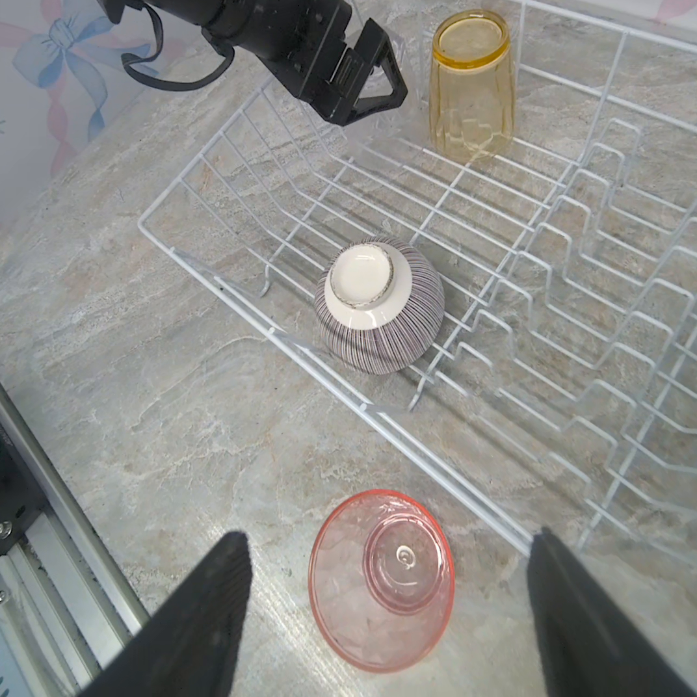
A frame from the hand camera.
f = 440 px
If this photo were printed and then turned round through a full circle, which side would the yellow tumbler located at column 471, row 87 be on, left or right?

right

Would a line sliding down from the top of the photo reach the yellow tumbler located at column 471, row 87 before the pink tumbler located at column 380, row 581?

yes

